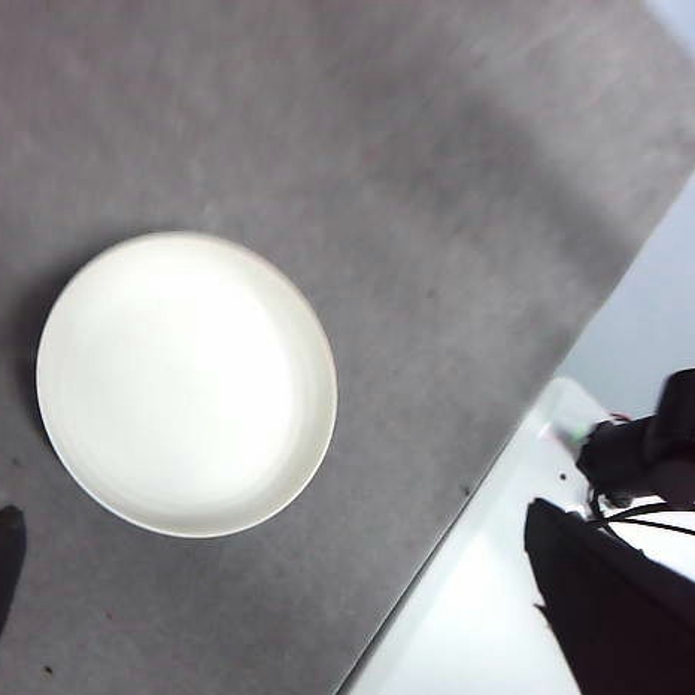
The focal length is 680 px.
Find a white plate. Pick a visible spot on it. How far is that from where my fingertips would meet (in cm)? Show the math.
Where the fingertips would meet: at (283, 521), depth: about 12.3 cm
White plate: at (185, 379), depth: about 46.9 cm
Ahead = object depth - fingertip depth = 46.9 - 12.3 = 34.6 cm
Right of the fingertips: about -6.5 cm
Down from the fingertips: about -1.5 cm
Straight-line distance = sqrt(ahead^2 + right^2 + down^2) = sqrt(34.6^2 + (-6.5)^2 + (-1.5)^2) = 35.2 cm
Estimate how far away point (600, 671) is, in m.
0.10
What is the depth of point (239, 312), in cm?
49.6
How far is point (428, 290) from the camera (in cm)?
57.5
